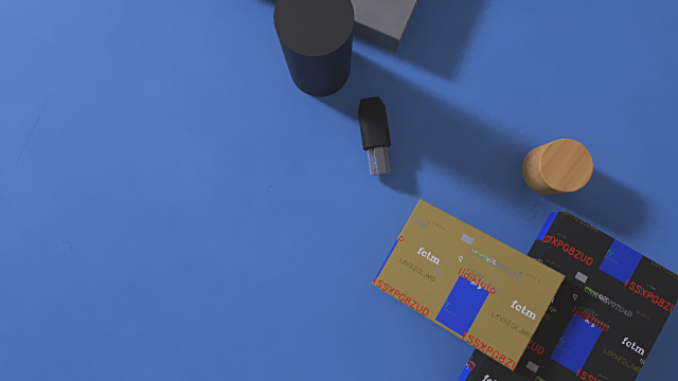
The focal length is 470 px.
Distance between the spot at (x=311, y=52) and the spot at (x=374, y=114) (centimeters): 7
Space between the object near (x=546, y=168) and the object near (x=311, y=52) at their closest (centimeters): 11
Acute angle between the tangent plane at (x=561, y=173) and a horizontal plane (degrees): 0
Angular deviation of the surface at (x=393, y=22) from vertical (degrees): 90
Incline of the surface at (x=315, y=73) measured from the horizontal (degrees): 90
